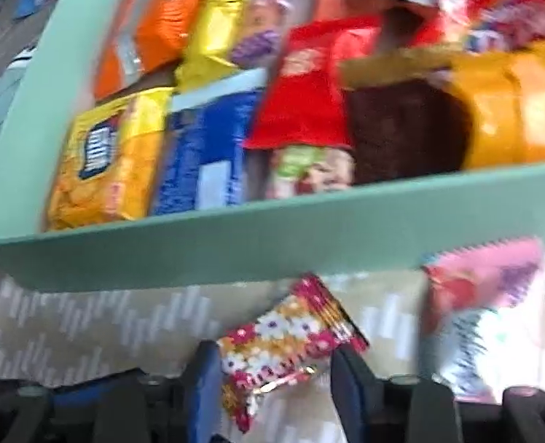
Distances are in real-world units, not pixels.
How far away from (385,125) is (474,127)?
0.044 meters

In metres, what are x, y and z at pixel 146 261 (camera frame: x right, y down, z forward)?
(-0.048, 0.015, 0.201)

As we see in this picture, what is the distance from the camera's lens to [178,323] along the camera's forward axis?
0.218m

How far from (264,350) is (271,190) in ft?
0.193

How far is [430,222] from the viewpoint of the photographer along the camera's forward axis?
0.152 metres

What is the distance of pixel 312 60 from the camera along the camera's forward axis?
0.217 metres

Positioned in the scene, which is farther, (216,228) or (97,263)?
(97,263)

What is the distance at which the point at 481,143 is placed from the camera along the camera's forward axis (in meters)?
0.146

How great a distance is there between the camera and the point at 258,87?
0.243 meters

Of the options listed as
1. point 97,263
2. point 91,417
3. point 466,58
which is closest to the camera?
point 91,417

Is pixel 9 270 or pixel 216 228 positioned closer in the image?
pixel 216 228

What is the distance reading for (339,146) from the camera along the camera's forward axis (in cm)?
20.0

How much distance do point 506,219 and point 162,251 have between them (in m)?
0.115

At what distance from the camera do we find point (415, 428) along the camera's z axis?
0.077 metres

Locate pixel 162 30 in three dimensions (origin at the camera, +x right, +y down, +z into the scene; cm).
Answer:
(-6.0, -10.5, 28.1)

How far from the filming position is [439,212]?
0.477 feet

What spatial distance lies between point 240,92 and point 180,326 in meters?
0.109

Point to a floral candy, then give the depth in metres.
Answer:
[287, 345], 0.183 metres
